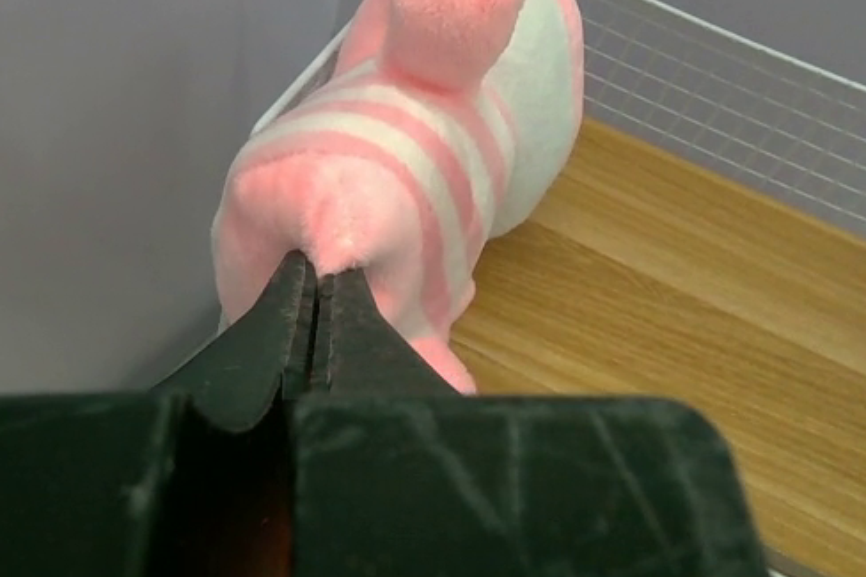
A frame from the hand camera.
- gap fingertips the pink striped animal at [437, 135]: 0.039 m
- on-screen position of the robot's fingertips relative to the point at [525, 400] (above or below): above
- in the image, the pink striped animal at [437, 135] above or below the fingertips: above
